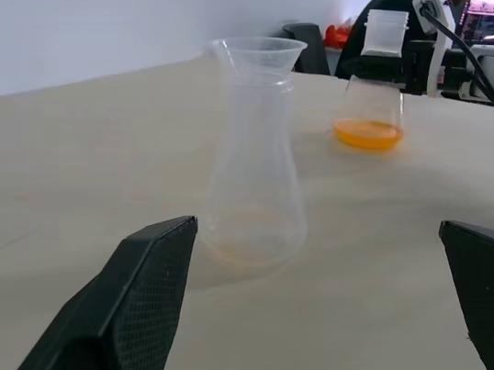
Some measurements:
The orange liquid at (372,135) — depth?

It's 42.6 centimeters away.

Estimate the actual length of the orange liquid at (372,135).

It's about 8.1 centimeters long.

Jaw opening for the orange liquid at (372,135)?

Around 3.3 centimeters, I'd say.

